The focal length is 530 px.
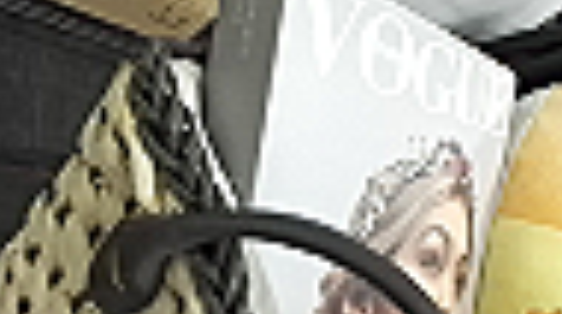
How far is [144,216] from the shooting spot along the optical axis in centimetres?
15.8

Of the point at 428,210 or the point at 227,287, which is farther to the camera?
the point at 428,210

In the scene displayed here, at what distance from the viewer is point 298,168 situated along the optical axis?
20.1cm

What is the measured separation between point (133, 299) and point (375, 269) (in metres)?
0.078

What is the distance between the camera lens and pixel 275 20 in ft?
0.644

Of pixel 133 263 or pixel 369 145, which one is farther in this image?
pixel 369 145

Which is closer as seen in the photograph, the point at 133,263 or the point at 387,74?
the point at 133,263

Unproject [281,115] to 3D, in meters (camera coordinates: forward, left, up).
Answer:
(0.197, -0.001, 0.015)

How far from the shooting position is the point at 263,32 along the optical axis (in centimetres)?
19.9

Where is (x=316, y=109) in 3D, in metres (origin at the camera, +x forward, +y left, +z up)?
(0.204, -0.014, 0.018)

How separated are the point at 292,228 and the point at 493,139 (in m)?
0.161

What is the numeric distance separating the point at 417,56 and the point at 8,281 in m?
0.197

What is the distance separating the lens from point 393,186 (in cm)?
22.4

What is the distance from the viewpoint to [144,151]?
0.189m

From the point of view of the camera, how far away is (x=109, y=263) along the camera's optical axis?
16.3 centimetres

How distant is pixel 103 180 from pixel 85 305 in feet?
0.147

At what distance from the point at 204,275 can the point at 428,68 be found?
0.442 ft

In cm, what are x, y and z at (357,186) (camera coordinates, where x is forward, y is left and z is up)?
(21.4, -3.2, -1.2)

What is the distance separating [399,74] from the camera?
0.733 feet

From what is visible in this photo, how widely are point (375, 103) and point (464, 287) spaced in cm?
10.7

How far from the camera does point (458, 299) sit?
0.251 meters
